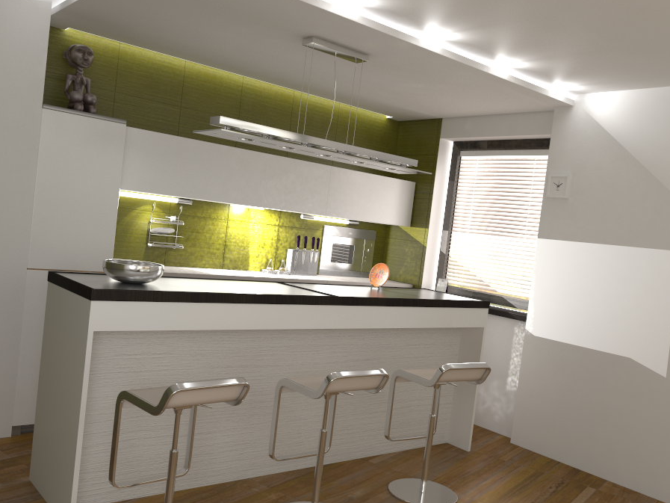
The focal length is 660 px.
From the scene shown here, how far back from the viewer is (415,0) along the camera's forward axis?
135 inches

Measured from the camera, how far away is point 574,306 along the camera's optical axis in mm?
4935

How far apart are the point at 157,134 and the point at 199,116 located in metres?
0.63

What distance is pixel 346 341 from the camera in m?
4.31

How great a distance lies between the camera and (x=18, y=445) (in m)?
4.00

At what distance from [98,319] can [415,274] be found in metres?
3.77

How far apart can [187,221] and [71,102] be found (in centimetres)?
127

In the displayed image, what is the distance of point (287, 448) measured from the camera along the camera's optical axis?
409cm

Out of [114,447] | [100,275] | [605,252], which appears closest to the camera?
[114,447]

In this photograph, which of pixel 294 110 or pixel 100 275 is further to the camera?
pixel 294 110

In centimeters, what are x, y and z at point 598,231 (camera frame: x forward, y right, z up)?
(483, 192, 15)

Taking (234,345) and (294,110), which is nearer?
(234,345)

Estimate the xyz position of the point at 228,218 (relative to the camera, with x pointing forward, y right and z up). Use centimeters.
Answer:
(550, -89, 27)

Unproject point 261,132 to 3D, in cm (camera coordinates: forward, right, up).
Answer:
(375, -42, 67)

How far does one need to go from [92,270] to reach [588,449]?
3689mm

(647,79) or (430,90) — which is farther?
(430,90)

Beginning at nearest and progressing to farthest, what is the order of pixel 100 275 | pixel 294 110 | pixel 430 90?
pixel 100 275 → pixel 430 90 → pixel 294 110

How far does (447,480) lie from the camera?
14.0ft

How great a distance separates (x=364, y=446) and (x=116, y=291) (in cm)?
220

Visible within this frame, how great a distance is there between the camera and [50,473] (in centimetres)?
330

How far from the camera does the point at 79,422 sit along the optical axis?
9.97 feet

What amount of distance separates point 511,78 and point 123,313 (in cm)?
300

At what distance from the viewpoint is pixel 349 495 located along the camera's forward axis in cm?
385
